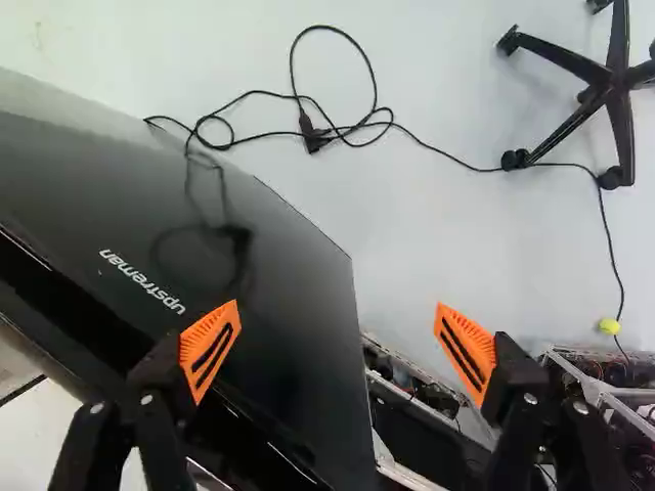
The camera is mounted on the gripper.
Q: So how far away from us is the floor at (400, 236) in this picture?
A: Estimated at 917 mm.
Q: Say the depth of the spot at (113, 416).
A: Maybe 99 mm.
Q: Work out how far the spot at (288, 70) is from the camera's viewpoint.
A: It's roughly 809 mm from the lens.
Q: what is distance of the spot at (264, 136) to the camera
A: Looks like 853 mm.
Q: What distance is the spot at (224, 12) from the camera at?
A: 770 mm, roughly.
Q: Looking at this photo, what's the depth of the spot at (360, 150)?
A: 860 mm or so.
